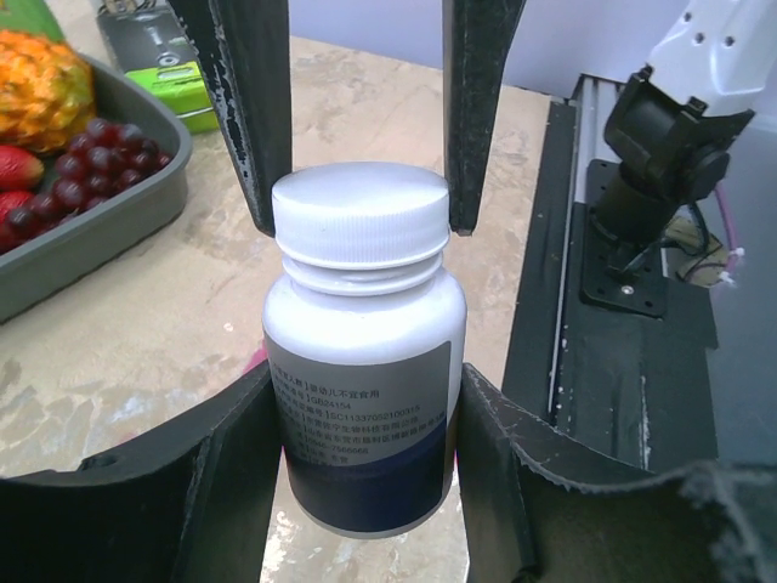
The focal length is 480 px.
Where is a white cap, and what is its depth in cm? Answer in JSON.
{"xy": [349, 215], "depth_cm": 8.9}
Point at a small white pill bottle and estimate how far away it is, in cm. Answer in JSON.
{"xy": [366, 310], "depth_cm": 9.9}
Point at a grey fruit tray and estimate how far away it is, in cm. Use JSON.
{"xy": [57, 258], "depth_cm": 33.4}
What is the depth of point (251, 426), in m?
0.107
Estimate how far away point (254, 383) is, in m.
0.119
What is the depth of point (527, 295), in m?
0.404
